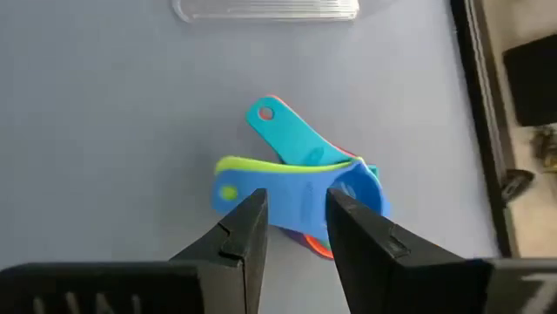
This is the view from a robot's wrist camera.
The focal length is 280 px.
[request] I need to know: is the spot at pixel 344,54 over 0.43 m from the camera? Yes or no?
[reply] no
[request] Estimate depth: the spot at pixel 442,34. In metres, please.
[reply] 0.394 m
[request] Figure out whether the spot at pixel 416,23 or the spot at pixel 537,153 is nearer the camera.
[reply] the spot at pixel 416,23
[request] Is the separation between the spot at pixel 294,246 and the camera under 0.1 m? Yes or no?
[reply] no
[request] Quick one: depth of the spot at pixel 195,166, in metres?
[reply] 0.231 m
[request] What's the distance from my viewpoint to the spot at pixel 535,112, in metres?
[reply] 2.085 m
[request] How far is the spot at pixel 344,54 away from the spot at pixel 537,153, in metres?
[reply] 2.831 m
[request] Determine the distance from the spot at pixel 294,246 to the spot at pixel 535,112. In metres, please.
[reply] 2.665 m
